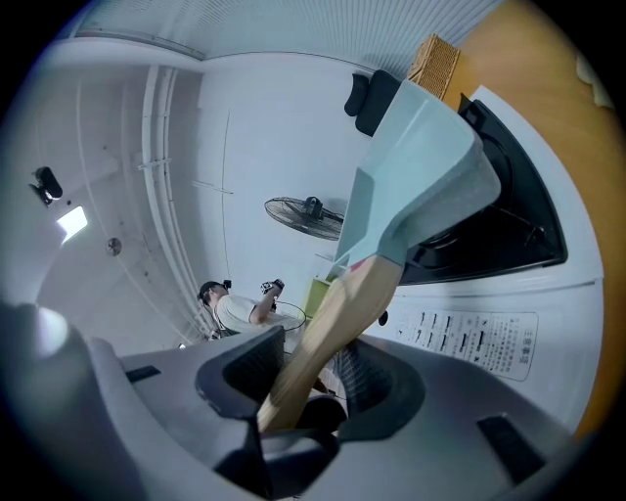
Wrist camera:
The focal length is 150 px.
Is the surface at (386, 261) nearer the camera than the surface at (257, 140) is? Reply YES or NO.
YES.

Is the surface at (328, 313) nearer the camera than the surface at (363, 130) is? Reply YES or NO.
YES.

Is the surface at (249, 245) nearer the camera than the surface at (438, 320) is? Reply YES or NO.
NO.

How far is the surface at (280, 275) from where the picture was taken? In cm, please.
Approximately 206.0 centimetres.

